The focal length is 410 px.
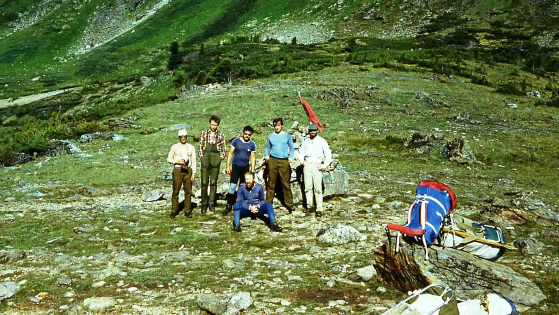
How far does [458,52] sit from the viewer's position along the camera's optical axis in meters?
64.9

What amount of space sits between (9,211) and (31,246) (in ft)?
14.3

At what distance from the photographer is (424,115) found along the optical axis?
3106cm

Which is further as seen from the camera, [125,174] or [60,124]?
[60,124]

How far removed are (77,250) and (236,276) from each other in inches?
160

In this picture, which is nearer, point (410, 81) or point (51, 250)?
point (51, 250)

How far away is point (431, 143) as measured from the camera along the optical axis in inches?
850

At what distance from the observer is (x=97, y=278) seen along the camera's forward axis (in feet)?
24.5

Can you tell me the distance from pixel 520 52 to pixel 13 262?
78096 millimetres

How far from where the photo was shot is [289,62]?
5191cm

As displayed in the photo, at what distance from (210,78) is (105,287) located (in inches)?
1629

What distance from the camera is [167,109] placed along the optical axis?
3519 centimetres

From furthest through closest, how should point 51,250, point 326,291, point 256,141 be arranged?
point 256,141 > point 51,250 > point 326,291

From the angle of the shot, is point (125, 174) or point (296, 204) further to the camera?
point (125, 174)

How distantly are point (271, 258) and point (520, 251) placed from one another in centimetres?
520

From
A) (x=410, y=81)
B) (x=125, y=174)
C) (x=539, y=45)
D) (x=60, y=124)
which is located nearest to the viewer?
(x=125, y=174)

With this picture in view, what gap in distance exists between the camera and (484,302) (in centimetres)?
519

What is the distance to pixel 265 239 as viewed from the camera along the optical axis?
391 inches

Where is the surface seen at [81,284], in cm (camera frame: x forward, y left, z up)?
(717, 344, -221)

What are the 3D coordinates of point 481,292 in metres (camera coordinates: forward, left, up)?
(6.26, -3.07, -2.04)

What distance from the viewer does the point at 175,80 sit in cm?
5088

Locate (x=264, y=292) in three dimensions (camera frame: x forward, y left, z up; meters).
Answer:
(6.87, 0.25, -2.24)

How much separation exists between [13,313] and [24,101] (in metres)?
73.0
